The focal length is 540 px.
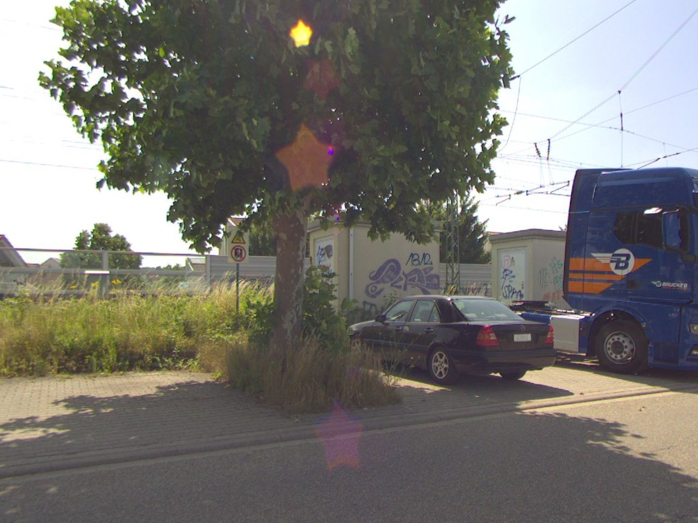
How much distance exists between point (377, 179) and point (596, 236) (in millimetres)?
5901

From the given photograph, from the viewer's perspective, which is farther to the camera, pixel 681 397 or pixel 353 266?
pixel 353 266

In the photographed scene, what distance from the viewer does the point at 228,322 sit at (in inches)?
446

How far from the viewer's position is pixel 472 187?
8176 millimetres

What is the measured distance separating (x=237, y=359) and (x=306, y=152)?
3.12m

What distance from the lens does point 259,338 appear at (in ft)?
26.6

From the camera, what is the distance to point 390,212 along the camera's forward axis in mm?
8791

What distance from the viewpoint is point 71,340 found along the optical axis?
934 cm

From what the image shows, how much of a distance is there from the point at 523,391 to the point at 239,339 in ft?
15.3

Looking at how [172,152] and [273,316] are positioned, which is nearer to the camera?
[172,152]

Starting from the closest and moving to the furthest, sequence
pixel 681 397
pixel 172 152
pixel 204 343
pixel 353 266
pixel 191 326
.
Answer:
pixel 172 152, pixel 681 397, pixel 204 343, pixel 191 326, pixel 353 266

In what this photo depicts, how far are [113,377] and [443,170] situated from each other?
6.00 metres

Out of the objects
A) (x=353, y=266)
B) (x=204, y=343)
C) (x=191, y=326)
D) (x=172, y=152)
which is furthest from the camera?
(x=353, y=266)

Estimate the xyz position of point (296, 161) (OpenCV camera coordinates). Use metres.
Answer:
(-0.80, -1.46, 8.25)

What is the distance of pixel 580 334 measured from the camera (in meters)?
10.8

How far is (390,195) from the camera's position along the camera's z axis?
8.56 meters

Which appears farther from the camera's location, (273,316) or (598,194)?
(598,194)

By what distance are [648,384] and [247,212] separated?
701 cm

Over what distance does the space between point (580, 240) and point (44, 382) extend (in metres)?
9.84

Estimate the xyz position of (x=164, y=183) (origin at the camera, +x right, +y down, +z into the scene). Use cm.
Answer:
(-270, -110, 791)

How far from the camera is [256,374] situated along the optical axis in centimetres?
717

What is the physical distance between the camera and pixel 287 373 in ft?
22.7

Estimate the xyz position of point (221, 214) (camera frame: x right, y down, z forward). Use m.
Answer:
(-2.16, -0.75, 9.11)
